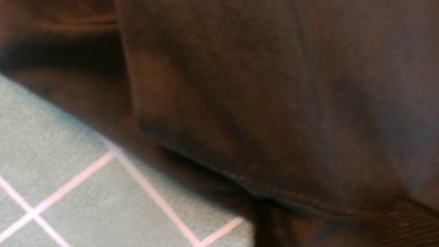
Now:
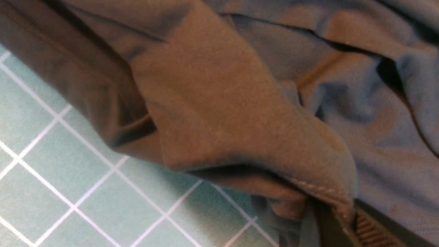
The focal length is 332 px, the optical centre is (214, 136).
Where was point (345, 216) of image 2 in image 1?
on the gripper
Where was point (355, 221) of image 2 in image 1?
on the gripper
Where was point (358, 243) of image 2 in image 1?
on the gripper
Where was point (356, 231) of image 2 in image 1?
on the gripper
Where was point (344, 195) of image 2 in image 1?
moved
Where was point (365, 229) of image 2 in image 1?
on the gripper
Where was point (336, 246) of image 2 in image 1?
on the gripper
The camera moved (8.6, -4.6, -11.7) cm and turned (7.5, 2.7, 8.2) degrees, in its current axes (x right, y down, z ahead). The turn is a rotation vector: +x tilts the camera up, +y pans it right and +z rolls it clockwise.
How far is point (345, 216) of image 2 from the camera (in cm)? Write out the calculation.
Same point in image 1: it moves with the camera, so can't triangulate
Estimated depth ≈ 9.5 cm
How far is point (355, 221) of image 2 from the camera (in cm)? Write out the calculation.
Same point in image 1: it moves with the camera, so can't triangulate
Estimated depth ≈ 9.2 cm
